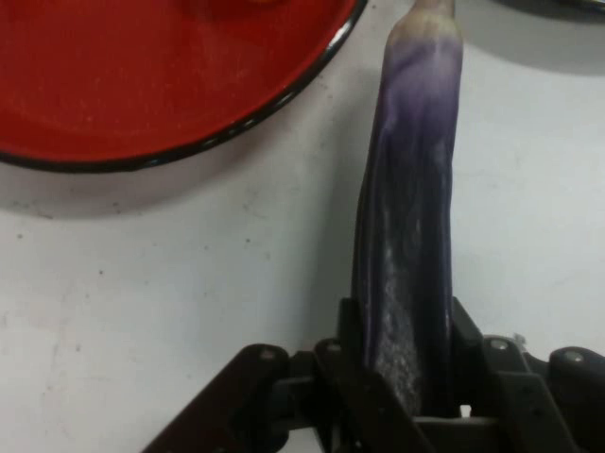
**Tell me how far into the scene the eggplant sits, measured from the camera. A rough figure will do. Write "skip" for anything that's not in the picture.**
7 inches.

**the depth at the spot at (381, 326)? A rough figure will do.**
6 inches or so.

